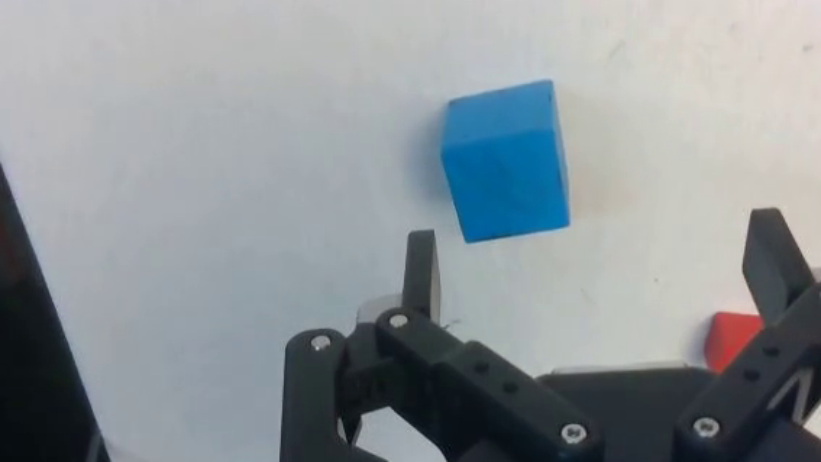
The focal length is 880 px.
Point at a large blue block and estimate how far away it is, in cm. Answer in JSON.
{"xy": [501, 160], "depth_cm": 37.4}
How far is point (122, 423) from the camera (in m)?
0.571
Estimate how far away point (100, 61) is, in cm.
41.5
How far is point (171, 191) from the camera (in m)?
0.457
